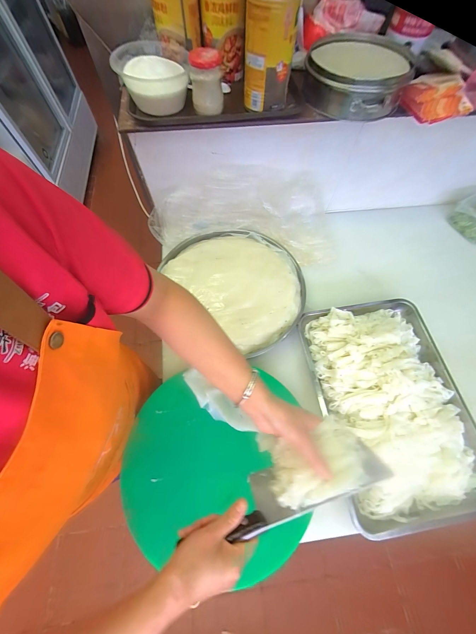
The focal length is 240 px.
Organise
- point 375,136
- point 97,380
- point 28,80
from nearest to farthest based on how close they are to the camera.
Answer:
point 97,380, point 375,136, point 28,80

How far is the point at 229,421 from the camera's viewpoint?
1.739ft

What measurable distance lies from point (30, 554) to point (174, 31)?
83.2 cm

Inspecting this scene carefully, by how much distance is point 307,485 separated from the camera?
335mm

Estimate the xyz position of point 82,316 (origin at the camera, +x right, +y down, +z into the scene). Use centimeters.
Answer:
(-15.0, -0.1, 23.1)

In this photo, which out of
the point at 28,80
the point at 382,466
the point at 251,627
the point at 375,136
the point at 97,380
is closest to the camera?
the point at 97,380

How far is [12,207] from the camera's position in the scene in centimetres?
16.3

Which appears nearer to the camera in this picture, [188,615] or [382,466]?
[382,466]

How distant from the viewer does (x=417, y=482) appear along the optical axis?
0.494 meters

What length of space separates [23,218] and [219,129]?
1.757 feet

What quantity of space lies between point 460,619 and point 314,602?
0.555 m

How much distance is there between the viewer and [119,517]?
1.109 m

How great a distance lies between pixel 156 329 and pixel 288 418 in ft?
0.768

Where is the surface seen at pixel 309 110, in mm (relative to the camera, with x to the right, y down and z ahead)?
(160, -458, 533)

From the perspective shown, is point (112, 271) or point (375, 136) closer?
point (112, 271)

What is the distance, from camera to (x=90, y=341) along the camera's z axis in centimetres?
23.3

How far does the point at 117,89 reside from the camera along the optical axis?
606 millimetres

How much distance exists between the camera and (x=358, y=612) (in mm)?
977

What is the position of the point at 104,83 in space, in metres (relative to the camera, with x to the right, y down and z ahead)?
(-0.350, -0.614, 0.630)

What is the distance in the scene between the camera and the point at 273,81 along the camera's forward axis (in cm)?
47.0

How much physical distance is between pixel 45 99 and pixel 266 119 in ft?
5.889

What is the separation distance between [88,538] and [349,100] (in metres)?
1.785
